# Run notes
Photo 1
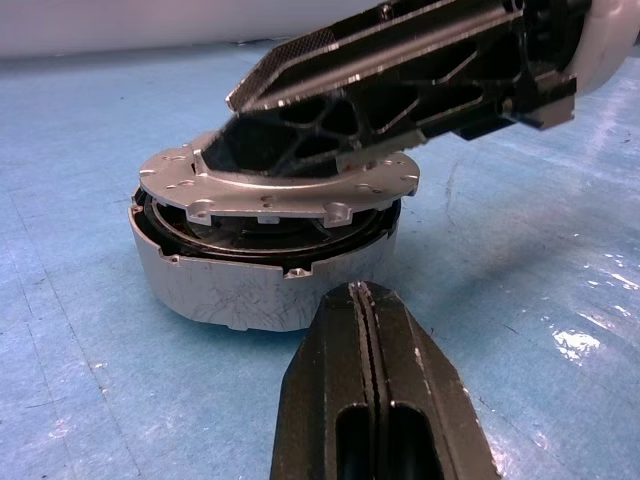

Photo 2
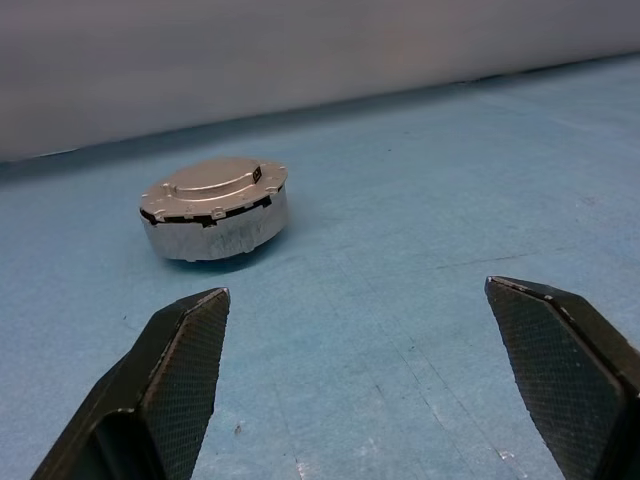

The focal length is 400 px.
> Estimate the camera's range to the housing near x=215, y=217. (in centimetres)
Approx. 21.7 cm
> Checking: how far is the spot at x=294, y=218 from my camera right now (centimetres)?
Approx. 26.5 cm
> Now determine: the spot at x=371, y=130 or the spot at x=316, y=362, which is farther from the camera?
The spot at x=371, y=130
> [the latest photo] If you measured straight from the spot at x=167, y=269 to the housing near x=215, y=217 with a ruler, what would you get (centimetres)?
Approx. 4.6 cm
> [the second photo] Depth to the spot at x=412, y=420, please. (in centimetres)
Approx. 14.6 cm
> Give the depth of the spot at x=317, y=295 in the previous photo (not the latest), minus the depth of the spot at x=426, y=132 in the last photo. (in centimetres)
-28.3 cm
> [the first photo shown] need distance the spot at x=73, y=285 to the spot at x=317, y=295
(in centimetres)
Approx. 10.5 cm
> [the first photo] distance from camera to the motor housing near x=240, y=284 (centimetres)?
Approx. 10.5 cm
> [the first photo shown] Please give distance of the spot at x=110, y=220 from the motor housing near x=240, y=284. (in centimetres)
Approx. 12.1 cm
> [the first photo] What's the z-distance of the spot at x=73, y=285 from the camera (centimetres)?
Approx. 15.2 cm
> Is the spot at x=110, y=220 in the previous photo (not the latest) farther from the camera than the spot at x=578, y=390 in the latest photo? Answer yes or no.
Yes
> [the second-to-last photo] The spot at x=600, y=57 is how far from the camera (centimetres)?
Approx. 9.7 cm
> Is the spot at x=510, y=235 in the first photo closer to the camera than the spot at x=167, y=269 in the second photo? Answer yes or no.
Yes
